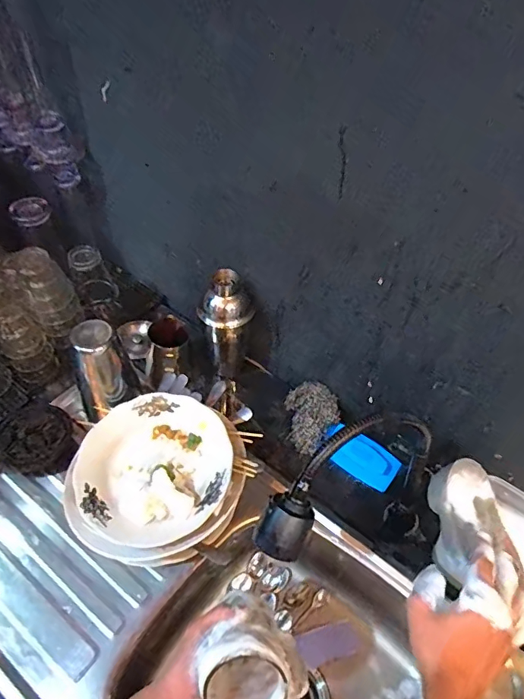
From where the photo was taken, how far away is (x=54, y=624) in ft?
1.80

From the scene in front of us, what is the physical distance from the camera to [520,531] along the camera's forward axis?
61.5 centimetres

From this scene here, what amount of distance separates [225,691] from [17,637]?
0.886 ft

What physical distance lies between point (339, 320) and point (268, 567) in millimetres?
383

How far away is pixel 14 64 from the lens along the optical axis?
723 millimetres

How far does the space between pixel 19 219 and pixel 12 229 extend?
0.02m

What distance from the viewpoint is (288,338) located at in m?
0.74

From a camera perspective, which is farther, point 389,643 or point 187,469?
point 389,643

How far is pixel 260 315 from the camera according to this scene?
749 millimetres

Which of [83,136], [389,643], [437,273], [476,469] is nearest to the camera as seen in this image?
[437,273]

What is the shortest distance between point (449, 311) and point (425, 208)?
0.378ft

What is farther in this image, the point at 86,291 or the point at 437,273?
the point at 86,291

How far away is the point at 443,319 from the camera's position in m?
0.53

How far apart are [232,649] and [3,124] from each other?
84.7cm

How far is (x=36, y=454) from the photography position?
66.1cm

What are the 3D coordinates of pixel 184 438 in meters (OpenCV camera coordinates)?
(-0.098, 0.114, 0.598)

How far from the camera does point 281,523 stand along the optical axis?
0.42 m

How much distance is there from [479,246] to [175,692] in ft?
1.66

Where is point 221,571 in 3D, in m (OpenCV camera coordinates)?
(-0.060, 0.328, 0.686)

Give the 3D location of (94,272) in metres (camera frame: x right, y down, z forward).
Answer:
(-0.285, -0.129, 0.823)

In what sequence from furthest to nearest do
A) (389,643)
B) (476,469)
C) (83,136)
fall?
1. (83,136)
2. (389,643)
3. (476,469)

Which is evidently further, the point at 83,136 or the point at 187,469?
the point at 83,136

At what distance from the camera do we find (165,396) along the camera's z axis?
60.6 cm
